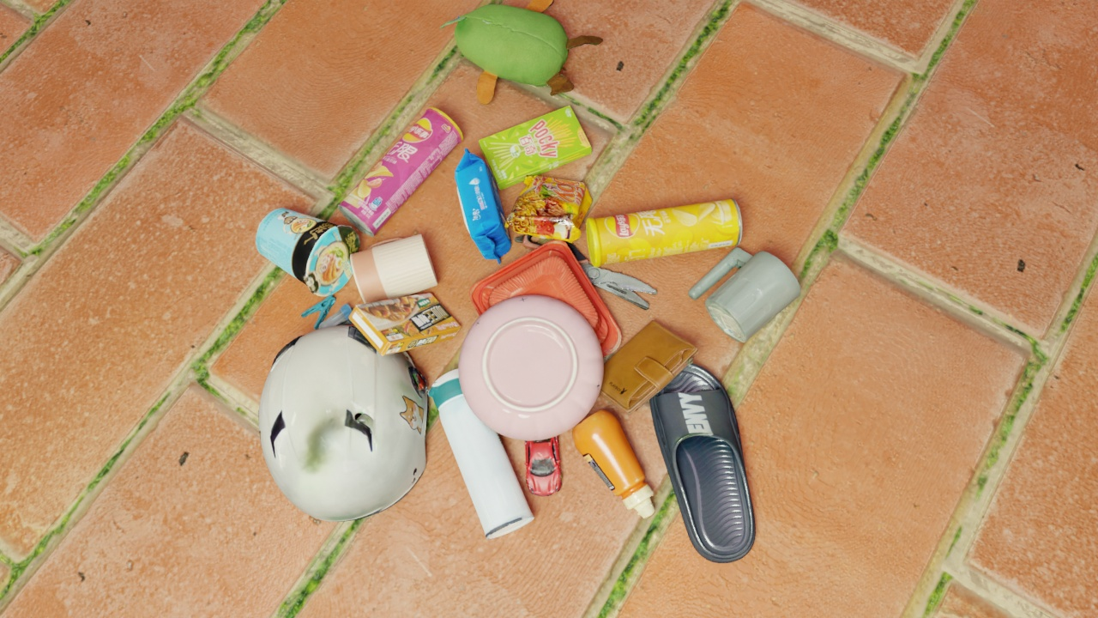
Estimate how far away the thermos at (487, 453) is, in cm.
104.4
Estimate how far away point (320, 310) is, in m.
1.149
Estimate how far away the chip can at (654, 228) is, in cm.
112.4
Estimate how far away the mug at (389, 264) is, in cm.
114.4
